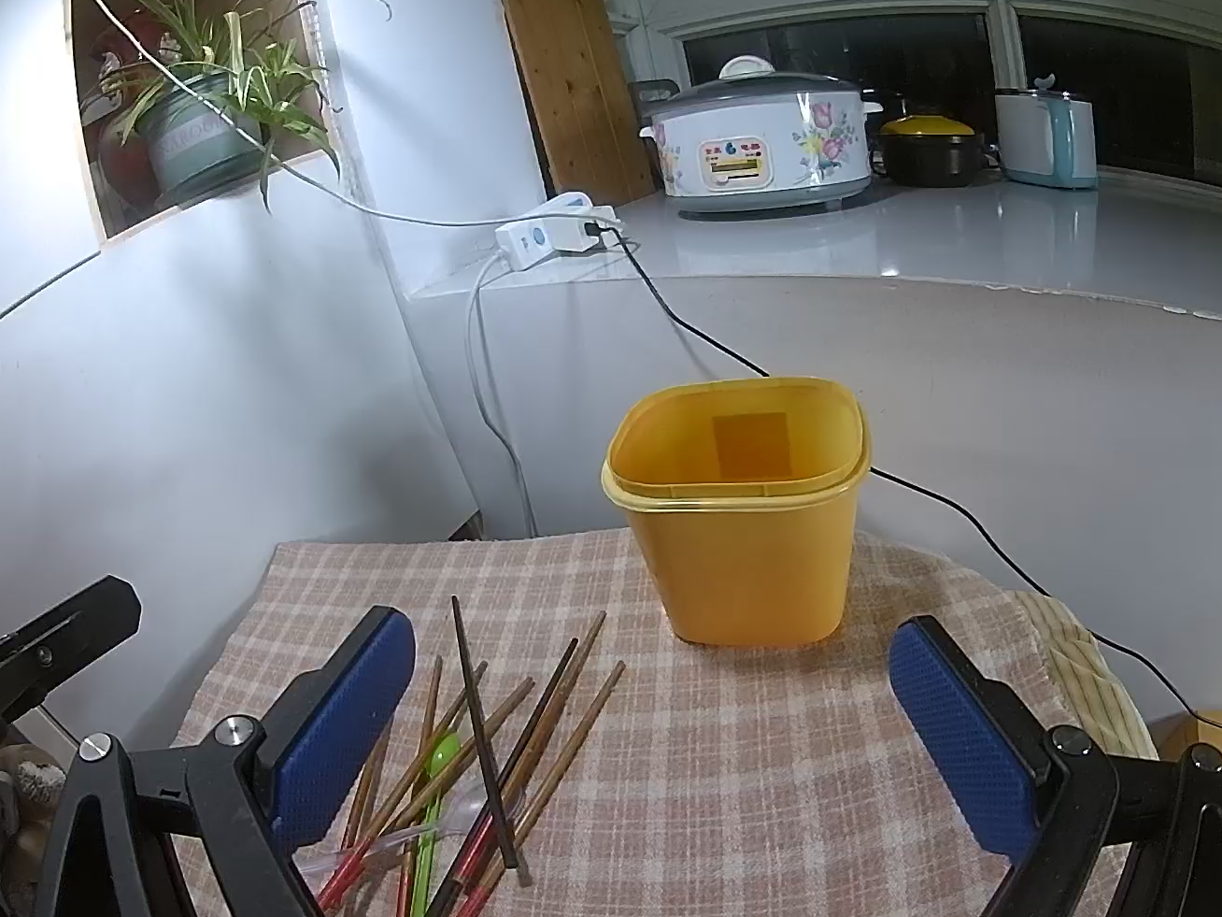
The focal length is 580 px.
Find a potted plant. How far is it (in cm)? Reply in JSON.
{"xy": [230, 58], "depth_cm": 30.2}
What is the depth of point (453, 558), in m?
0.485
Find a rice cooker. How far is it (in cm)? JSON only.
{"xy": [754, 137], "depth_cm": 53.6}
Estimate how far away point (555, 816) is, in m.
0.269
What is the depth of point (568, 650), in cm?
37.4
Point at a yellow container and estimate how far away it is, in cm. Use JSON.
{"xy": [744, 568], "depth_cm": 30.3}
